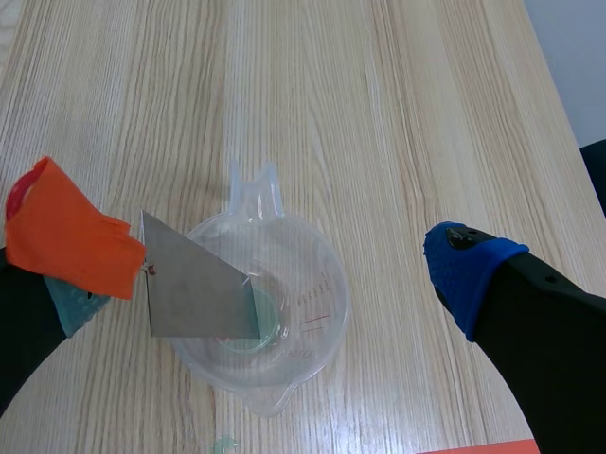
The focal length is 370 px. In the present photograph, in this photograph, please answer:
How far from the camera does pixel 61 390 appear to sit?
21.7 cm

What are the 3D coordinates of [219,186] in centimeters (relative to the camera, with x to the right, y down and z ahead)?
(-7.0, -3.0, 29.0)

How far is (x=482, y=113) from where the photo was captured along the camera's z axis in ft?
1.30

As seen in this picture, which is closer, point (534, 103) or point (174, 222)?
point (174, 222)

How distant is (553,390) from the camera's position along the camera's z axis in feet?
0.23

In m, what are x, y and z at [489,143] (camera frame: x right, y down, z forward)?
(0.188, -0.085, 0.383)

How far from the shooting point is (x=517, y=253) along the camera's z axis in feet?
0.28

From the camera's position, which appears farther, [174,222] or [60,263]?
[174,222]

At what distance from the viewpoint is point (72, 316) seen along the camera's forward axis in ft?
0.30

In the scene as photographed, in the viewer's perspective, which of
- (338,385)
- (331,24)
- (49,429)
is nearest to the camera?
(49,429)

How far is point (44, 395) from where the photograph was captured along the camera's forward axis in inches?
8.44

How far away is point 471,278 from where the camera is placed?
92 mm

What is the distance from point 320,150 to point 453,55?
0.729 ft

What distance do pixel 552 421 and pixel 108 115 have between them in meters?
0.32

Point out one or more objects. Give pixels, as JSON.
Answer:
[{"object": "clear beaker", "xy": [327, 316]}, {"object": "metal strip", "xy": [194, 294]}]

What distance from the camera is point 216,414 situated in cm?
23.3

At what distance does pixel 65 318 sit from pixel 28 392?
0.18m

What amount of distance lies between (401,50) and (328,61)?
9.2 centimetres
